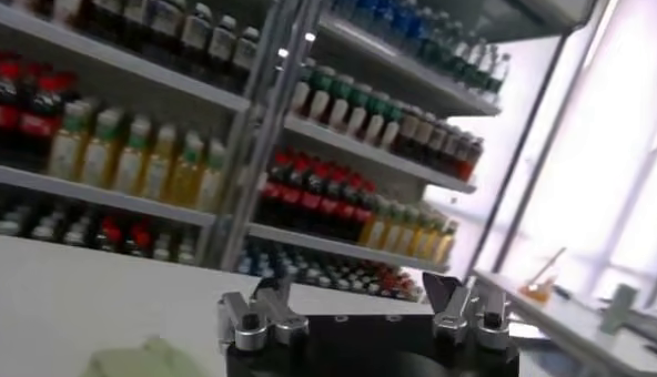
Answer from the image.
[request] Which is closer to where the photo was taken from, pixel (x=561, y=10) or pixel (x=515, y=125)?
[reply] Pixel (x=561, y=10)
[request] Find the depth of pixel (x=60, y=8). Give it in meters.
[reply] 0.90 m
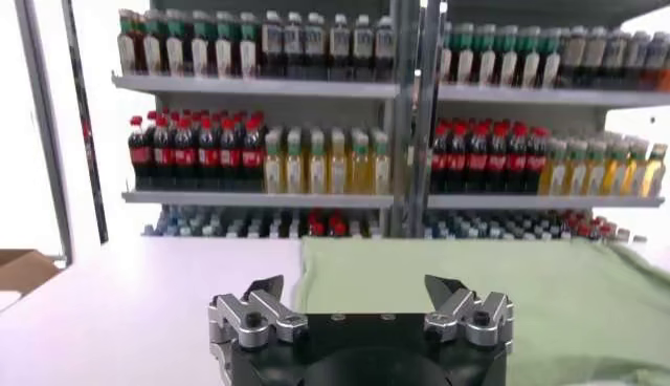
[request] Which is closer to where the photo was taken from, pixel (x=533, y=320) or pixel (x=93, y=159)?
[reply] Pixel (x=533, y=320)
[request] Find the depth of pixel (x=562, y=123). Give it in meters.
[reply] 1.51 m
